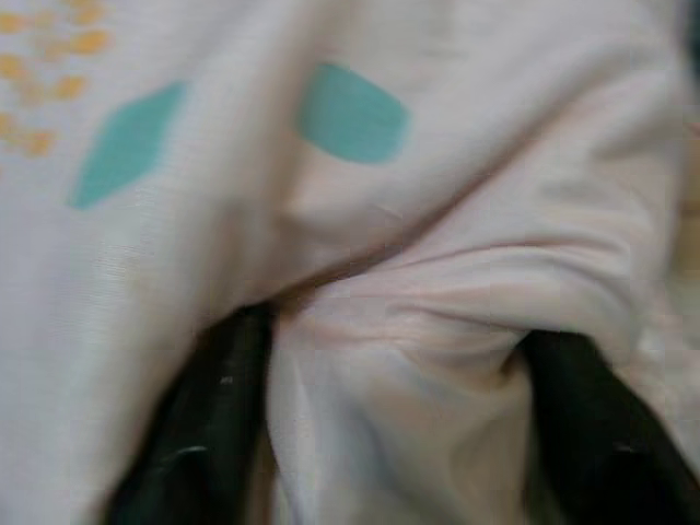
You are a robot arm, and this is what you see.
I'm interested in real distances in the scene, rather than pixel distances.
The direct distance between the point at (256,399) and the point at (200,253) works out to 3 cm.
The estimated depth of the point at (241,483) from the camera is 7 cm.
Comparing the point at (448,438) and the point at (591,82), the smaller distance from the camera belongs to the point at (448,438).
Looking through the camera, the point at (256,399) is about 8 cm away.
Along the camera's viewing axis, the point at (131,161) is 7 cm out.
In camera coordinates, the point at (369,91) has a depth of 9 cm.
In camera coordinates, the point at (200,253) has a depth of 7 cm.
